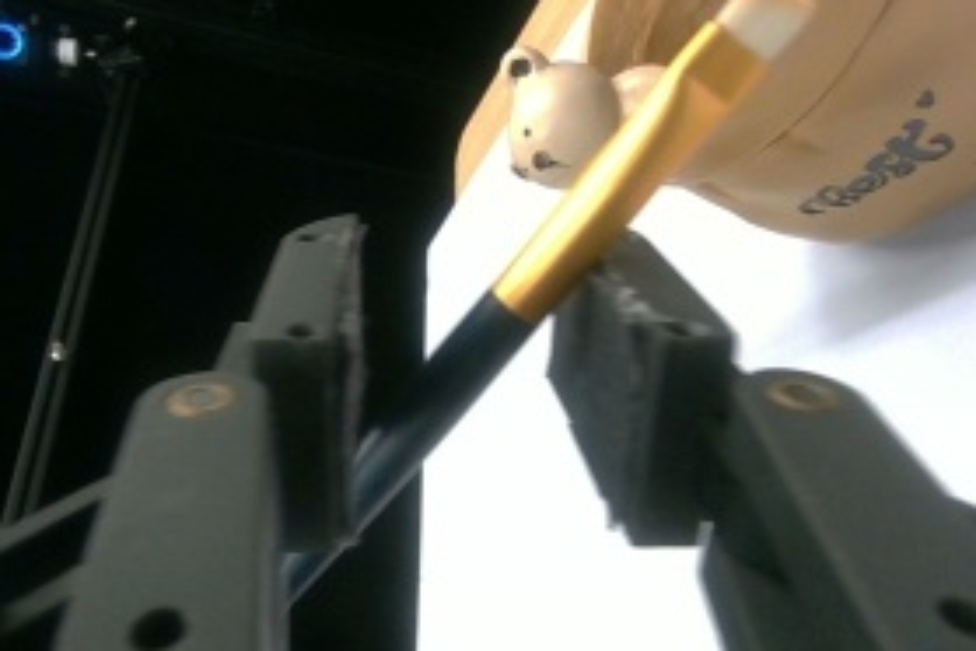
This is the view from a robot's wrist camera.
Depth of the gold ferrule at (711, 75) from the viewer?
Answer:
approximately 8.9 cm
